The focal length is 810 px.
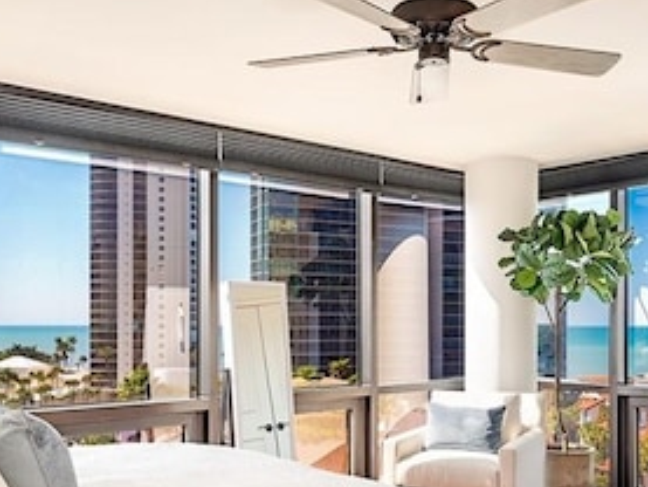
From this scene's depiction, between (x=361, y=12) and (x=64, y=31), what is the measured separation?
55.2 inches

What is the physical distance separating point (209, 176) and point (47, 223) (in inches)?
37.4

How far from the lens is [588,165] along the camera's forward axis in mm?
5686

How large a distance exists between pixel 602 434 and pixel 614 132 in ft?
7.00

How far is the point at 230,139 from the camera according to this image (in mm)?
4791

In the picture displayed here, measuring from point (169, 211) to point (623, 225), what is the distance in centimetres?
307

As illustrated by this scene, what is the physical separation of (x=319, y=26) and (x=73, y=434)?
7.65 feet

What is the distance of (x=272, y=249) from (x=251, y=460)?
2.65 metres

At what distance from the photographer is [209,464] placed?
2463 millimetres

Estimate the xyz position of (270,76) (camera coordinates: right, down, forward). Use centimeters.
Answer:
(-24, -75, 381)

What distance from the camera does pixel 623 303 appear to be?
554 cm

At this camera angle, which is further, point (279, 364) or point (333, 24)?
point (279, 364)

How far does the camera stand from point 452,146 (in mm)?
5220

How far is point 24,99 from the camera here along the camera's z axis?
4039 mm

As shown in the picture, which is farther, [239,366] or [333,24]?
[239,366]

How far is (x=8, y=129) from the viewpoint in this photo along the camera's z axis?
4.03 metres

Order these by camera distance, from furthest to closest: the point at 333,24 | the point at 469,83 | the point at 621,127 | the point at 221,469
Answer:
the point at 621,127, the point at 469,83, the point at 333,24, the point at 221,469

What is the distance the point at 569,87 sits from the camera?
12.9 ft

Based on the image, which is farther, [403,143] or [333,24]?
[403,143]

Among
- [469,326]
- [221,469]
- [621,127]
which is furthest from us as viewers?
[469,326]

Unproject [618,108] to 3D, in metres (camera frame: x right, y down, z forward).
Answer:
(1.56, -0.70, 4.29)

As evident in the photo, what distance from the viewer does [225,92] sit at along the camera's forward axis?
13.3 ft

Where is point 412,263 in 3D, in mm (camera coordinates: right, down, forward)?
(650, 152, 5864)
